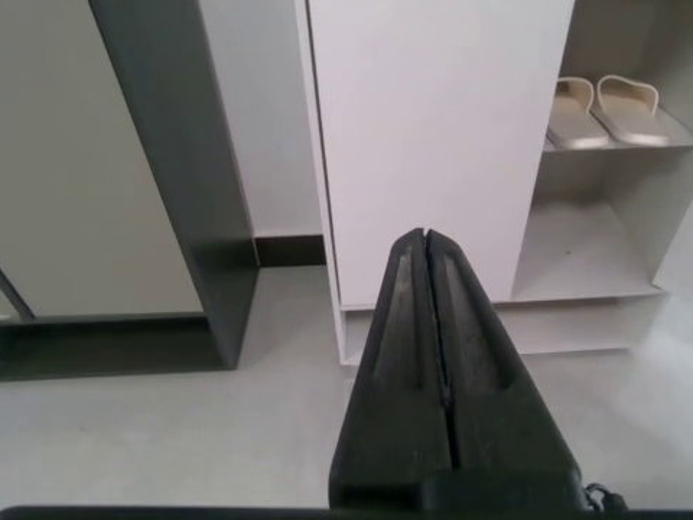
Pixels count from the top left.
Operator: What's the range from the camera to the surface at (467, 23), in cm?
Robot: It's about 41cm away.
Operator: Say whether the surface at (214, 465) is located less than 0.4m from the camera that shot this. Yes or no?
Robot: No
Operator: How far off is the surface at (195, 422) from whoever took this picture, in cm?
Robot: Estimated at 68cm.
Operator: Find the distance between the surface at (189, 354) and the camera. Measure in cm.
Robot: Maybe 73cm.
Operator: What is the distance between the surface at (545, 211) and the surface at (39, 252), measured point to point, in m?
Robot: That's roughly 0.73m.
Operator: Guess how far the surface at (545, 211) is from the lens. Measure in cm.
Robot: Looks like 77cm.
